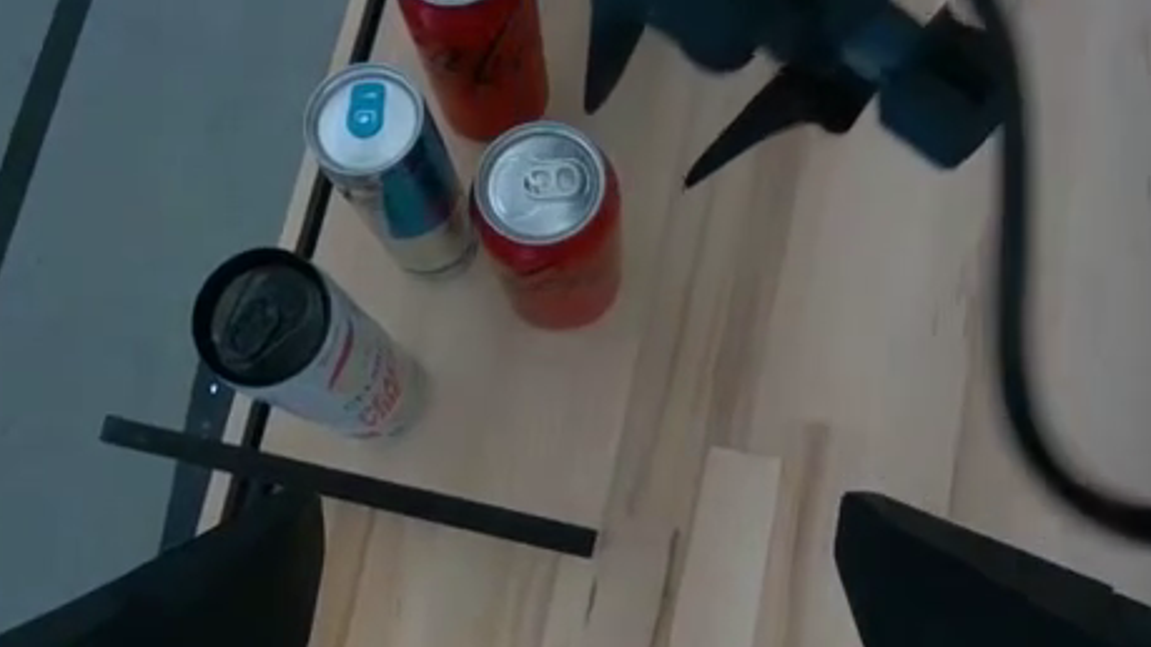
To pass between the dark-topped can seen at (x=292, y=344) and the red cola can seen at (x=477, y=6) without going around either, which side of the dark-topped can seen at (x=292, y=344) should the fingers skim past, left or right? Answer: right
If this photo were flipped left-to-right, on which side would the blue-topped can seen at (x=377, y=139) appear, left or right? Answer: right
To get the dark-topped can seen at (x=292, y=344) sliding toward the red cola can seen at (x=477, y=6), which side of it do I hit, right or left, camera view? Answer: left
